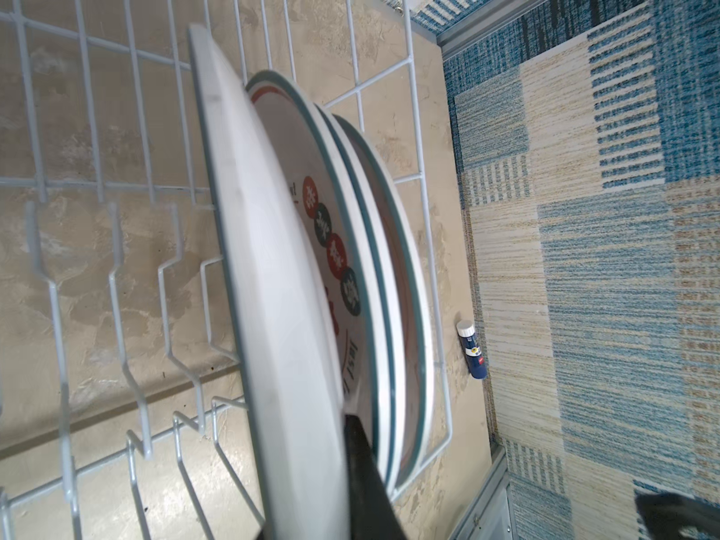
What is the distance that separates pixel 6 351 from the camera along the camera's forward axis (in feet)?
0.485

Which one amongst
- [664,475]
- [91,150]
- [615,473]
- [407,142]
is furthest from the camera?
[615,473]

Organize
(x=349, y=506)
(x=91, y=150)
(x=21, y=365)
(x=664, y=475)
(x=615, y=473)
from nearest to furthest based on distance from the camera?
(x=349, y=506) → (x=21, y=365) → (x=91, y=150) → (x=664, y=475) → (x=615, y=473)

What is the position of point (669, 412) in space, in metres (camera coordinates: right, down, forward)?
(0.425, 0.183, 0.466)

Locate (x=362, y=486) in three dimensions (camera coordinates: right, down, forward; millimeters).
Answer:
(0, 44, 67)

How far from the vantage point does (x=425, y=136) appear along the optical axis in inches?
18.51

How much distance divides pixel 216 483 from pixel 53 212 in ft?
0.685

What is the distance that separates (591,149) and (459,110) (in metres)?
0.222

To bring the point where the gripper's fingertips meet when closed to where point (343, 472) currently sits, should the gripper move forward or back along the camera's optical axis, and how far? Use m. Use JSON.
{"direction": "back", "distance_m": 0.032}

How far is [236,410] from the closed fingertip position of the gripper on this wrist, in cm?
18.3

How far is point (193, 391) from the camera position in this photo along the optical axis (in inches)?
8.52

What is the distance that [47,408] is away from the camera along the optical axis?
15.9 cm

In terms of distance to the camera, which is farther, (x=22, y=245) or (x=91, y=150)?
(x=91, y=150)

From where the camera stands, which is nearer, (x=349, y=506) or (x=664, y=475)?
(x=349, y=506)

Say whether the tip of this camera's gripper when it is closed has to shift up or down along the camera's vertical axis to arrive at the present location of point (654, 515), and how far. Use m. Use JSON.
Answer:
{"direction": "down", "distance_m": 0.040}

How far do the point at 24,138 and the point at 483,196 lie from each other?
0.599m

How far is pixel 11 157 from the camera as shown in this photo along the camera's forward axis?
15.0cm

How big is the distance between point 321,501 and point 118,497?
0.215 m

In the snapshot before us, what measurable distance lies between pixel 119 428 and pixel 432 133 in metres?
0.501

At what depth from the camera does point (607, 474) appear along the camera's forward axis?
53.1cm

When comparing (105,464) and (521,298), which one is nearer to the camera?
(105,464)

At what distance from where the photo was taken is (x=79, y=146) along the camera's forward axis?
171mm

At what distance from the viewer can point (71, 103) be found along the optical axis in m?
0.168

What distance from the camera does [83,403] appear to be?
171 millimetres

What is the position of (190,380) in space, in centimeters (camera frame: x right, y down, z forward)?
(-12.6, 7.6, 21.5)

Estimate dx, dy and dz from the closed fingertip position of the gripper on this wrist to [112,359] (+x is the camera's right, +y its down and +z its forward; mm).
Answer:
(-150, 6, 87)

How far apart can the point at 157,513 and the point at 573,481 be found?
64.9 cm
